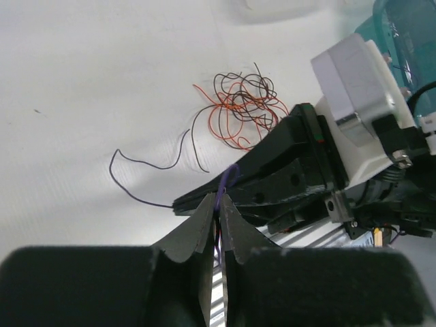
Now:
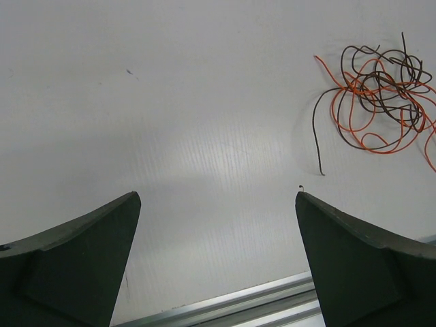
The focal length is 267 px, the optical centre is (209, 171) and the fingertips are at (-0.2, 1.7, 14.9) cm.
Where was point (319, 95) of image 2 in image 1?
[200, 112]
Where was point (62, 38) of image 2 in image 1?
out of view
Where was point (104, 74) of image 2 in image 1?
[12, 115]
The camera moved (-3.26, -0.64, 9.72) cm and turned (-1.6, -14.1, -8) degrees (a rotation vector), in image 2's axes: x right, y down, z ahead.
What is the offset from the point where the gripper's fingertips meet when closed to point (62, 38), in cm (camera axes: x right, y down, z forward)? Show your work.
Match in image 1: out of view, so can't triangulate
Estimated depth ≈ 28.2 cm
Right of the camera = (x - centre x) * depth / focal length = (62 - 209) * 28.2 / 267 = -15.5 cm
Down from the camera = (y - centre y) * depth / focal length = (38 - 171) * 28.2 / 267 = -14.0 cm
From the fingertips = (right, down, depth) - fingertips = (-15.5, -14.0, 28.2) - (-0.2, 1.7, 14.9) = (-15.3, -15.7, 13.3) cm
Between the fingers? no
